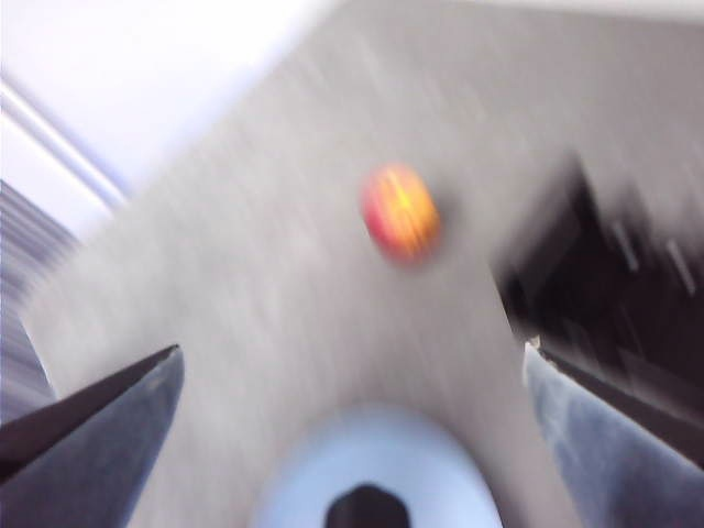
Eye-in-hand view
[request] Measure the spot at (305, 384) to the spot at (350, 213), straight line.
(A) 12.2 cm
(B) 20.9 cm
[reply] B
[request] What is the distance between the camera and the spot at (591, 98)?
(A) 33.9 cm
(B) 54.1 cm
[reply] B
[request] At what distance from the camera does the spot at (305, 384) appear?
(A) 11.7 cm
(B) 48.2 cm
(C) 23.7 cm
(D) 5.8 cm
[reply] B
[request] how far between the spot at (463, 121) and the spot at (608, 327)
(A) 11.0 cm
(B) 6.5 cm
(C) 18.7 cm
(D) 31.8 cm
[reply] D
[request] I wonder if the spot at (150, 261) is further away from the camera than the spot at (100, 384).
(A) No
(B) Yes
[reply] B
[request] does the spot at (350, 213) exceed 40 cm in distance from the camera
(A) No
(B) Yes
[reply] B
[request] What distance separates the spot at (100, 384) from the spot at (591, 98)?
(A) 109.9 cm
(B) 57.0 cm
[reply] B
